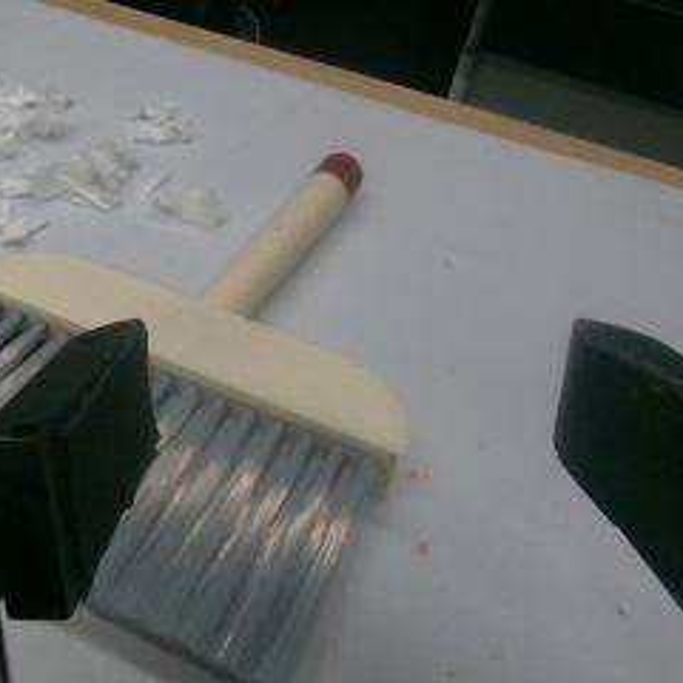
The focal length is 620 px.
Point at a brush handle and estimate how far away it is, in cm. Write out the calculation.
Location: (305, 217)
Endpoints: (269, 222), (302, 253)
Size in the image = √((302 − 269)² + (253 − 222)²) = 45 px
Actual size ≈ 1.9 cm
Depth = focal length × actual size ÷ size in the image = 620 × 1.9 ÷ 45 = 26.2 cm
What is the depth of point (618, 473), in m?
0.09
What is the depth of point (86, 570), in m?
0.07
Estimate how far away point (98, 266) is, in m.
0.22
